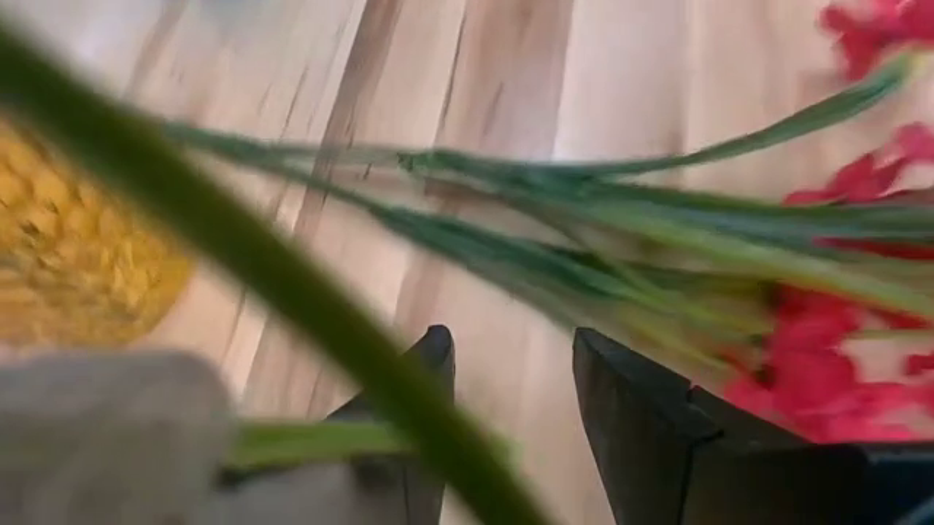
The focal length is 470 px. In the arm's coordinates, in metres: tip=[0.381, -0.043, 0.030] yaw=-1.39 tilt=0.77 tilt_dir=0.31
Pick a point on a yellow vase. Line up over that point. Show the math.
Yellow vase: pixel (95, 270)
Where the gripper would land: (526, 372)
Offset right in the picture: about -0.123 m
Offset up in the picture: about 0.026 m
Picture right, in the arm's axes = (cos(yaw), sin(yaw)) = (cos(-1.39), sin(-1.39)) = (0.180, -0.984)
Picture up, in the arm's axes = (-sin(yaw), cos(yaw)) = (0.984, 0.180)
Move = offset right * picture right + offset up * picture up = -0.123 * (0.180, -0.984) + 0.026 * (0.984, 0.180) = (0.003, 0.126) m
New position = tip + move = (0.381, -0.043) + (0.003, 0.126) = (0.384, 0.083) m
Distance to move = sqrt(0.003^2 + 0.126^2) = 0.126 m
Lined up already (within 0.02 m)? 0.126 >= 0.02, so no
